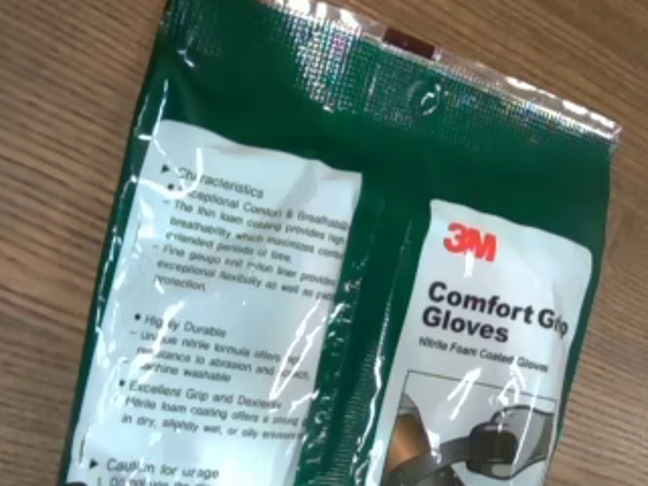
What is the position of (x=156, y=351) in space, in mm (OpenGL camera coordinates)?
(-38, -26, -163)

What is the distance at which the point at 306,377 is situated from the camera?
0.170 metres

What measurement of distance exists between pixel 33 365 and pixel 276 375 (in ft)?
0.183

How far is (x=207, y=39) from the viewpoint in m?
0.179

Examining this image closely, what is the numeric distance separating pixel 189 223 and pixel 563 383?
0.391 ft

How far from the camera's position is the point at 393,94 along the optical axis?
18.7 cm

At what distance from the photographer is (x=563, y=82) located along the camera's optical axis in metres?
0.209

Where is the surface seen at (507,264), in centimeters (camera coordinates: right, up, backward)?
(5.3, -0.6, -18.4)

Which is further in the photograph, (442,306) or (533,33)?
(533,33)

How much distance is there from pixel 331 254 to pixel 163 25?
70 millimetres

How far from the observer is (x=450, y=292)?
17.9cm

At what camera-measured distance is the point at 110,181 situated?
0.174 m

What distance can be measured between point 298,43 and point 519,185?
2.90 inches

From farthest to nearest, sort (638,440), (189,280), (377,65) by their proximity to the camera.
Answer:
(638,440), (377,65), (189,280)

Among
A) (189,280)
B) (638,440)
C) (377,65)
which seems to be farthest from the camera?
(638,440)

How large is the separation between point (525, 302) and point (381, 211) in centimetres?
5.0

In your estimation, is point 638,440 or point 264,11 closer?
point 264,11

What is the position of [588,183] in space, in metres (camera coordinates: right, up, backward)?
(0.085, 0.020, -0.203)

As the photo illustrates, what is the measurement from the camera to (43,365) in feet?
0.553

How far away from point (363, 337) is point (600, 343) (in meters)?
0.090

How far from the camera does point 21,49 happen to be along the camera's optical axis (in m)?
0.171

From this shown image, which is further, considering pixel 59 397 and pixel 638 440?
pixel 638 440

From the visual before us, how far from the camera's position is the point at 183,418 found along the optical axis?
0.162 metres
